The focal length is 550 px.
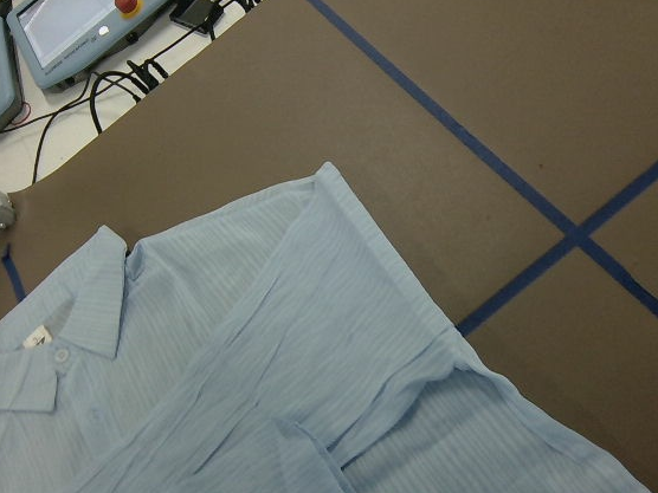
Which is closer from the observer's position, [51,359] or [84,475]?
[84,475]

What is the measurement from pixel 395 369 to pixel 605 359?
13.1cm

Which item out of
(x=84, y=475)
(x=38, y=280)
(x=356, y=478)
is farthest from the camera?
(x=38, y=280)

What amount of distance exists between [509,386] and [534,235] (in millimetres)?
110

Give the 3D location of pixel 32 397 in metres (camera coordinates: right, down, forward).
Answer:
(-0.255, 0.131, 0.472)

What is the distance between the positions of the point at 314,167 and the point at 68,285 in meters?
0.254

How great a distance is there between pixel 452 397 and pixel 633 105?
0.251 metres

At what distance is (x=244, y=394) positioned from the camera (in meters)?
0.406

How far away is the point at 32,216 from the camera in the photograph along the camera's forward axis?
0.564m

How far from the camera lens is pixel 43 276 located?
527mm

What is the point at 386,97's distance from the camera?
47.7cm

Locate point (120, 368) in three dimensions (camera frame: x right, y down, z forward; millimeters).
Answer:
(-173, 101, 455)

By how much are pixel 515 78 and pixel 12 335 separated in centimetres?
49.6

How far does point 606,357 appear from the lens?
1.106 feet

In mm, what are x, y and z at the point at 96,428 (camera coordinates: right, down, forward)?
(-186, 146, 438)

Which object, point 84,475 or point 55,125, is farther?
point 55,125

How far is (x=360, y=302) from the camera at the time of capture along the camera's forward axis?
399 mm

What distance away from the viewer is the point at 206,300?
45.2 centimetres

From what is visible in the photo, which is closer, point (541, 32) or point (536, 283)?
point (536, 283)

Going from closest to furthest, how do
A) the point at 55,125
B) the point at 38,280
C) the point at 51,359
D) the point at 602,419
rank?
the point at 602,419 < the point at 51,359 < the point at 38,280 < the point at 55,125

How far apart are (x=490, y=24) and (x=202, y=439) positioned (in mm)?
412

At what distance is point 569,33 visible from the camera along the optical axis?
0.441 m

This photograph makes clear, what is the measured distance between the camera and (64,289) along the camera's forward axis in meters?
0.509
